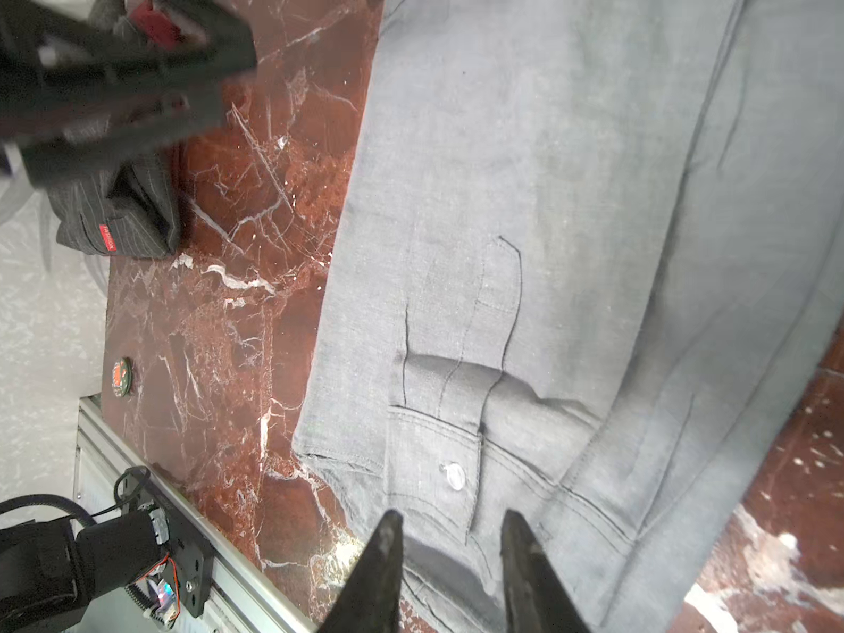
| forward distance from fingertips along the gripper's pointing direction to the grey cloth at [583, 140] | 115 mm |
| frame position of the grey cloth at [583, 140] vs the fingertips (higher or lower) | Higher |
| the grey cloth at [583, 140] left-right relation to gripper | Right |
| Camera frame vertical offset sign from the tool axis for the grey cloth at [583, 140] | Up |
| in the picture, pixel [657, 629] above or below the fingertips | Below |
